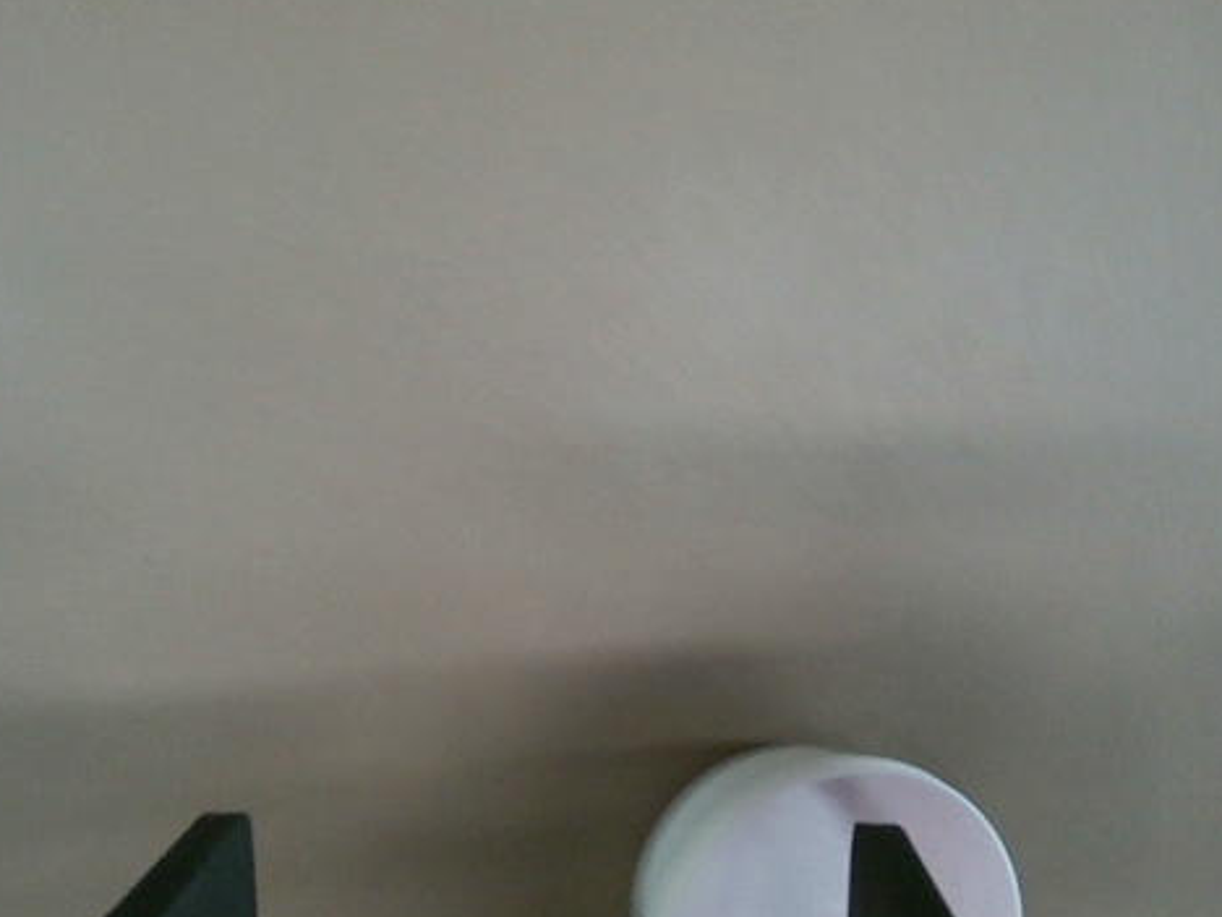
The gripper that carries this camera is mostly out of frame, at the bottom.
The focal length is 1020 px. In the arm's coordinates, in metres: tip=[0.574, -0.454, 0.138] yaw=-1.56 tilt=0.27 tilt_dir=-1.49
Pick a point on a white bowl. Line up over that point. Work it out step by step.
White bowl: pixel (674, 863)
Where the gripper would land: (457, 678)
Gap right in the image ≈ 0.057 m
Gap up in the image ≈ -0.051 m
Image right, in the arm's axes = (cos(yaw), sin(yaw)) = (cos(-1.56), sin(-1.56)) = (0.011, -1.000)
Image up, in the arm's axes = (-sin(yaw), cos(yaw)) = (1.000, 0.011)
Move = gap right · image right + gap up · image up = 0.057 · (0.011, -1.000) + (-0.051) · (1.000, 0.011) = (-0.050, -0.058) m
New position = tip + move = (0.574, -0.454) + (-0.050, -0.058) = (0.524, -0.512) m
Distance to move = √((-0.050)² + (-0.058)²) = 0.077 m
Lined up already (within 0.02 m)? 0.077 ≥ 0.02, so no
